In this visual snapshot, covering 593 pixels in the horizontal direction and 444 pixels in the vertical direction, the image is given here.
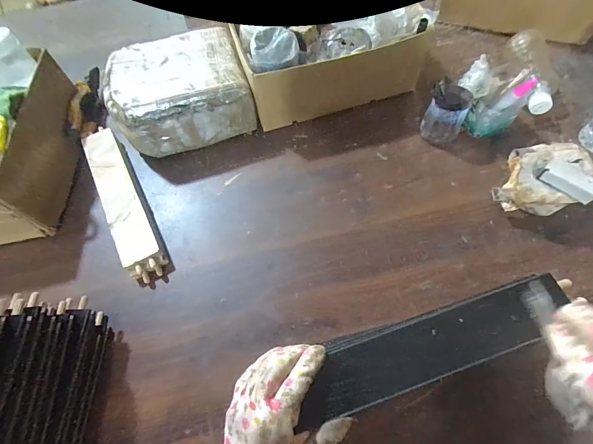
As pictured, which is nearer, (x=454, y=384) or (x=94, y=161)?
(x=454, y=384)

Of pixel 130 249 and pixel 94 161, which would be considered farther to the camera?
pixel 94 161

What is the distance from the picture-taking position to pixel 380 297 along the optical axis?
0.45 m

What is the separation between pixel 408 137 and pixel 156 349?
1.720ft

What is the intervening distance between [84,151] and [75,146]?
0.03 metres

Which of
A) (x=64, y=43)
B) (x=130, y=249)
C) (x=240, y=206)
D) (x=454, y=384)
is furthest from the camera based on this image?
(x=64, y=43)

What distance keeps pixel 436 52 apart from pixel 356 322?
1.868 feet

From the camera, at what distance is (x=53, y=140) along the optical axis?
52.1cm

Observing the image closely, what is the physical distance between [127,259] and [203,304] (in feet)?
0.41

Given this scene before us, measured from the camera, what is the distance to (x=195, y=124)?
53.2cm

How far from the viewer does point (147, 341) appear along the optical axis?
1.455ft

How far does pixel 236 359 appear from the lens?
0.43 m

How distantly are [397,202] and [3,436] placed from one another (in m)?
0.54

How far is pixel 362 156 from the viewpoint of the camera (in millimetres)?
563

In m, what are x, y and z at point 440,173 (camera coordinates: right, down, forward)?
(0.240, -0.081, 0.540)

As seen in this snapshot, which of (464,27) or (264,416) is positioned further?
(464,27)

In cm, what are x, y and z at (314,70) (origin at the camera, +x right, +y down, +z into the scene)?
(2.9, -24.7, 52.5)

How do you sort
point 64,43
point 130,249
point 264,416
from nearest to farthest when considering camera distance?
point 264,416 → point 130,249 → point 64,43

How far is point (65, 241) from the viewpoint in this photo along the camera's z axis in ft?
1.77

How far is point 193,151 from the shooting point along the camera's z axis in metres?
0.58

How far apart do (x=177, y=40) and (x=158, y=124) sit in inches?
7.03

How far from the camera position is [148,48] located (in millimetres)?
559

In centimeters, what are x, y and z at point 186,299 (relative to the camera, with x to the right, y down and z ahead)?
(-16.0, 11.3, 47.0)
